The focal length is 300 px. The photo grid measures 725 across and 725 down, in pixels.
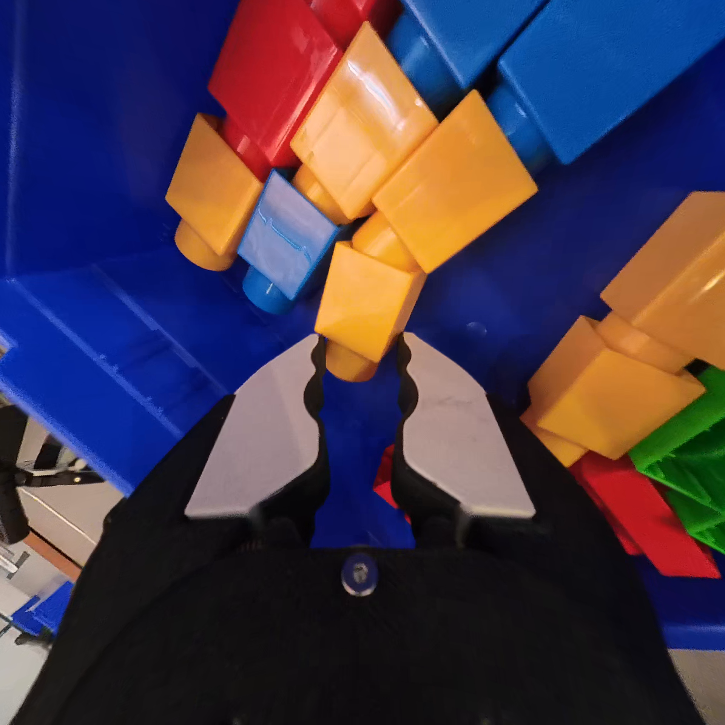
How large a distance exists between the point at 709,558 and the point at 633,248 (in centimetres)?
12.6

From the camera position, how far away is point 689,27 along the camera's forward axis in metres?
0.06

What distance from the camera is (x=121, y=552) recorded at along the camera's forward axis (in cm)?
5.5

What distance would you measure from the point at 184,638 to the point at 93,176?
134 millimetres

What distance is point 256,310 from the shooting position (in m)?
0.18

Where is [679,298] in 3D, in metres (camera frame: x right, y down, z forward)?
(0.088, -0.018, 0.085)

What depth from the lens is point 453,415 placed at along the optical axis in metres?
0.09

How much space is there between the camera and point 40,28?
6.7 cm

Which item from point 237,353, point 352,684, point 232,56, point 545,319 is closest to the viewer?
point 352,684

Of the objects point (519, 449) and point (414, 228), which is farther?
point (414, 228)

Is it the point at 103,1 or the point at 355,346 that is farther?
the point at 355,346

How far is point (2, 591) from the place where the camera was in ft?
8.26

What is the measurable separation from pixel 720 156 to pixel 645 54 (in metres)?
0.05

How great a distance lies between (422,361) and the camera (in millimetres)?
108

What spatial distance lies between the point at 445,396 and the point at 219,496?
6.4cm

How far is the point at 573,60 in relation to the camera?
0.07m

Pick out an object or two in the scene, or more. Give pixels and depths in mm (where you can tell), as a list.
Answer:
- red block [647, 522]: 120 mm
- blue bin [98, 353]: 118 mm
- small orange block [364, 302]: 118 mm
- green block [686, 451]

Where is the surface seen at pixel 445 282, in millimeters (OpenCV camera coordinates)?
(37, -36, 135)
